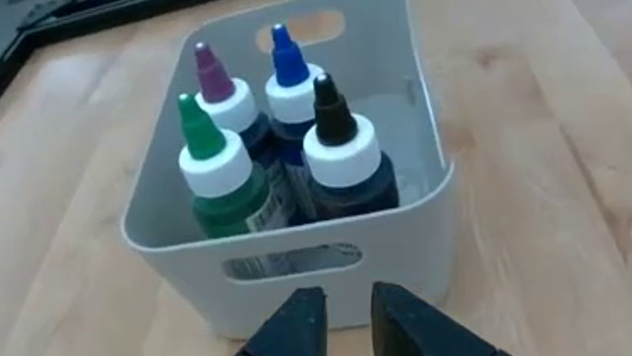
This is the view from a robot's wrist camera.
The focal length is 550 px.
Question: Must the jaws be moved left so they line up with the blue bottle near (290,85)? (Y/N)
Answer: Y.

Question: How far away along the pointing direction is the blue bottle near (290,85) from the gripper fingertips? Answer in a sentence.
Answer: The approach depth from the fingertips to the blue bottle near (290,85) is about 14.3 cm.

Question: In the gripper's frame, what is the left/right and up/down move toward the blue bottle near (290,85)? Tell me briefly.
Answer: The gripper should go 1.1 cm left and 2.2 cm up.

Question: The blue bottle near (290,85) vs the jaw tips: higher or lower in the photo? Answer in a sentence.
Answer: The blue bottle near (290,85) is higher in the photo.

